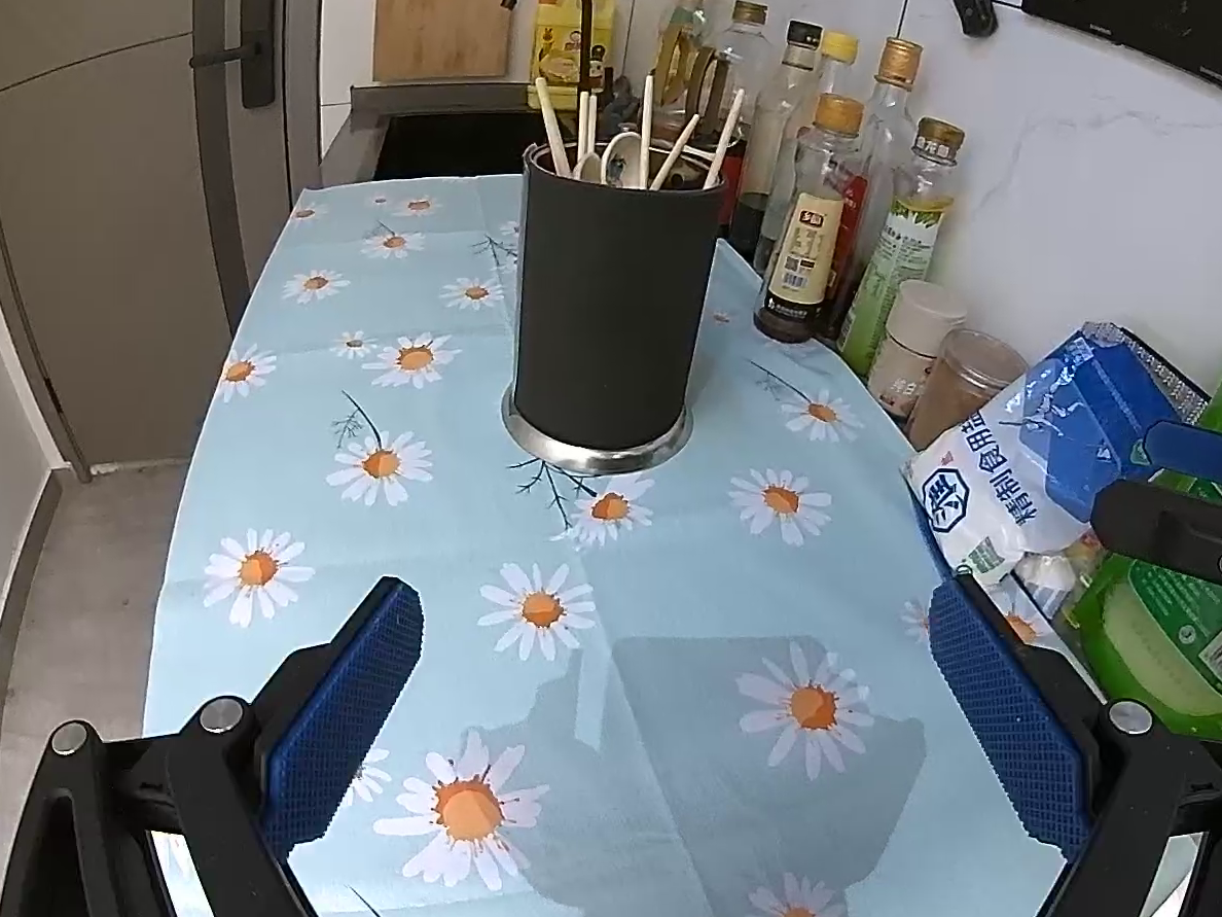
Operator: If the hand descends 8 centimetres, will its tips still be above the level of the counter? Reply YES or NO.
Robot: YES
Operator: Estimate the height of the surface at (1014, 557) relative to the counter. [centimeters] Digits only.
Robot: 2.6
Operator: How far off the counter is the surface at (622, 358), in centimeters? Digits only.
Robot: 7.2
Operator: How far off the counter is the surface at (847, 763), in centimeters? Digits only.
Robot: 0.0
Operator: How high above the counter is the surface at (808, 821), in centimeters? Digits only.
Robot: 0.0
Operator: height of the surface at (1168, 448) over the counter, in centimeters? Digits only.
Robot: 15.9
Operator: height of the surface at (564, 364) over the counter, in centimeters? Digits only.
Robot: 6.3
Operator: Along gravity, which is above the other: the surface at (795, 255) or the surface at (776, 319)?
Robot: surface at (795, 255)
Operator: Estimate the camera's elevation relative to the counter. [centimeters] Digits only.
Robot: 25.6
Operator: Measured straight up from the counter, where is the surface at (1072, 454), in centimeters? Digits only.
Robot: 8.8
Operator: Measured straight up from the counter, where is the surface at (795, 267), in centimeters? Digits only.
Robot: 6.5
